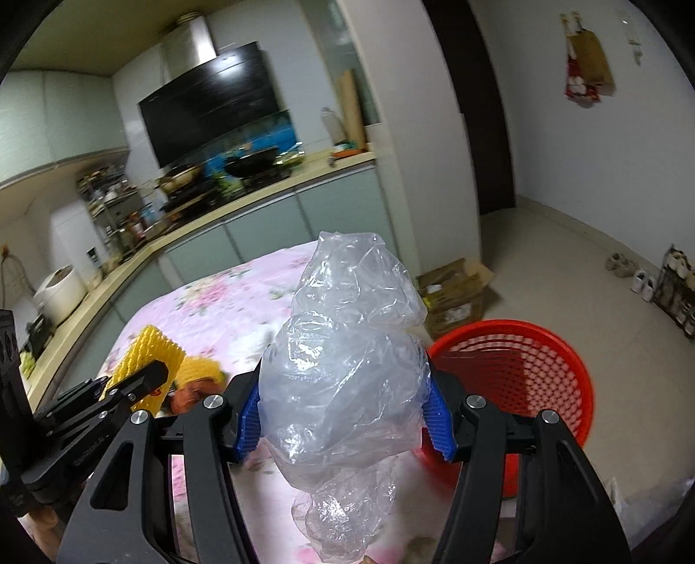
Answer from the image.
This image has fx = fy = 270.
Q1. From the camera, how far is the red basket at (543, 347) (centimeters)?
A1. 24.2 cm from the camera.

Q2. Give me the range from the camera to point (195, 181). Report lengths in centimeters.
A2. Roughly 119.6 cm from the viewpoint.

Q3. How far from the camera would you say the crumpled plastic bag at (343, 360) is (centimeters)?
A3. I'd say 7.9 cm.

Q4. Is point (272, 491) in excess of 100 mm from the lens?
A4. Yes

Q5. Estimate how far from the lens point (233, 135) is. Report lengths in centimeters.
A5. That's 136.2 cm.

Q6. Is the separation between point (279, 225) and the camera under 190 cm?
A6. Yes

